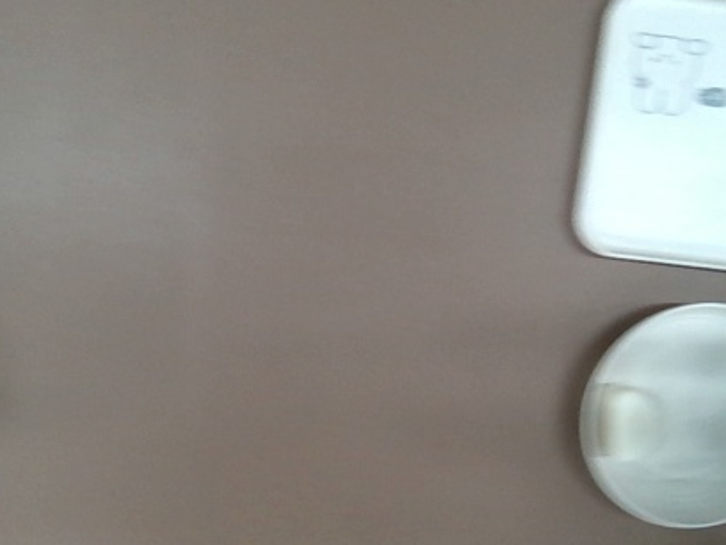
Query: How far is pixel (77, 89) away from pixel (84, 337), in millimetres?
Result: 204 millimetres
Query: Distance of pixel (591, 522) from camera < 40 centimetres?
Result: nope
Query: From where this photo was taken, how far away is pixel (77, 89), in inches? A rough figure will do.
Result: 22 inches
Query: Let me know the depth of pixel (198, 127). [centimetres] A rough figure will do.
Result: 58 centimetres
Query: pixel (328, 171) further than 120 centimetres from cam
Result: nope
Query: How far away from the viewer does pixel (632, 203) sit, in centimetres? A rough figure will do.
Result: 59 centimetres
